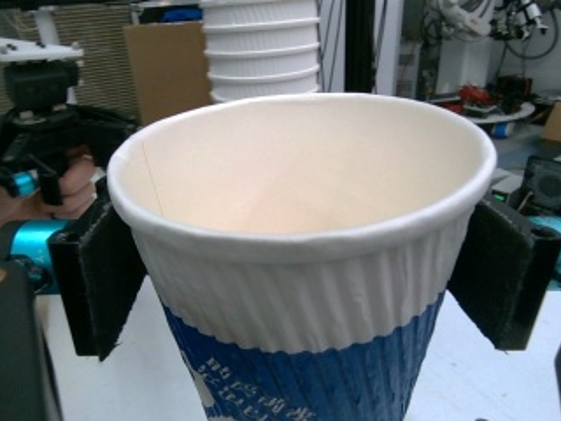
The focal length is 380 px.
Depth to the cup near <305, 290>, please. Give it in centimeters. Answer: Around 5.5 centimeters
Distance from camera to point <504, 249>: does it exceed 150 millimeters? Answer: No
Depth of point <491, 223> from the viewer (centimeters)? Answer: Around 8.2 centimeters
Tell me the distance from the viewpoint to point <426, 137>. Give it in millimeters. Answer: Around 94 millimeters
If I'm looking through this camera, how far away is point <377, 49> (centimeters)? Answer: Around 139.5 centimeters
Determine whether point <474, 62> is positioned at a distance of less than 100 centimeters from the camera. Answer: No
